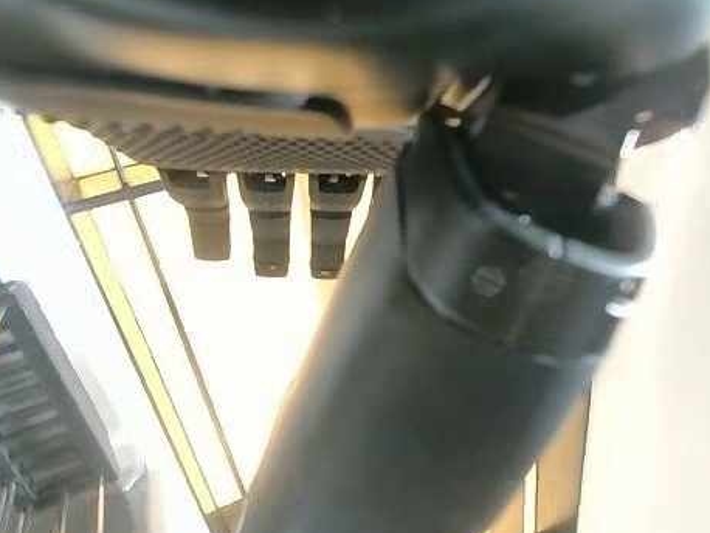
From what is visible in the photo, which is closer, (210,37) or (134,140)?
(210,37)

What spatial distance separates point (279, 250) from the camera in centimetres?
16.0

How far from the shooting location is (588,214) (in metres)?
0.058

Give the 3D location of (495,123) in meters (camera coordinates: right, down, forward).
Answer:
(0.016, -0.017, 0.057)

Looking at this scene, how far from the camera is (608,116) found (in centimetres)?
5.8

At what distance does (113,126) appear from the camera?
63mm

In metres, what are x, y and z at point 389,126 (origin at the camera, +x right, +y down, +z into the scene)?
(0.005, -0.019, 0.066)

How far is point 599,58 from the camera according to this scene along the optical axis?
0.179 feet

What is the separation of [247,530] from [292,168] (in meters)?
0.066

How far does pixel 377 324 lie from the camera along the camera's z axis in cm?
6.4

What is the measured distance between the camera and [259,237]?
5.99 inches

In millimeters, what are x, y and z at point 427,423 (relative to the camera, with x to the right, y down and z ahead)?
(10, 22, 65)

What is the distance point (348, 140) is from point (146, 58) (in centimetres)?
3.2

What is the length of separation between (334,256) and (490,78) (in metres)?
0.104

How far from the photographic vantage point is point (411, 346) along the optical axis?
2.47 inches

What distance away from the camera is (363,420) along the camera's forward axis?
0.066 m

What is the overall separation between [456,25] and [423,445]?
0.171ft

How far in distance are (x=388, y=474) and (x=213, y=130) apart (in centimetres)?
5.5

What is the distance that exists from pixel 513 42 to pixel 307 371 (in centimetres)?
5.1
